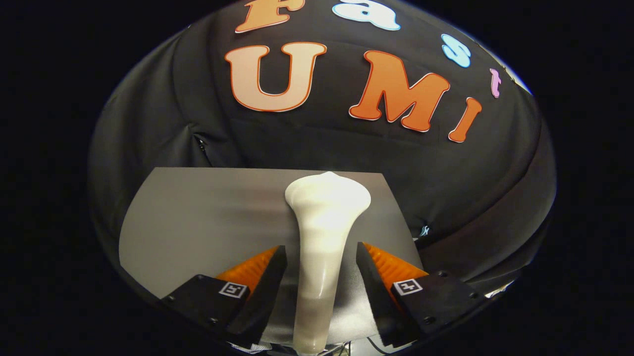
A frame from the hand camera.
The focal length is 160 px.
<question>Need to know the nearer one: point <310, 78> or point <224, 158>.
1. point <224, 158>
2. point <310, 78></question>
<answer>2</answer>
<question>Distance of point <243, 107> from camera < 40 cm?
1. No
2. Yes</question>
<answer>1</answer>
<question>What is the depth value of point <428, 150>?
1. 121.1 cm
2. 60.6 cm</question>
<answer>2</answer>
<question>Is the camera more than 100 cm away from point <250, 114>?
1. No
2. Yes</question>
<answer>1</answer>
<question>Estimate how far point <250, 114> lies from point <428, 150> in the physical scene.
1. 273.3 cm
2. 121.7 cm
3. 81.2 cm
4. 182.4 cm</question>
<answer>3</answer>
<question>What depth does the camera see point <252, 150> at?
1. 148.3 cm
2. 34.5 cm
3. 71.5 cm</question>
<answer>3</answer>
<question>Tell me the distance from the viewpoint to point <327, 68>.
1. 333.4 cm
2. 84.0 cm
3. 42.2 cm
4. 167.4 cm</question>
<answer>3</answer>
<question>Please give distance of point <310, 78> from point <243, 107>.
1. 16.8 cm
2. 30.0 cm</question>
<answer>2</answer>
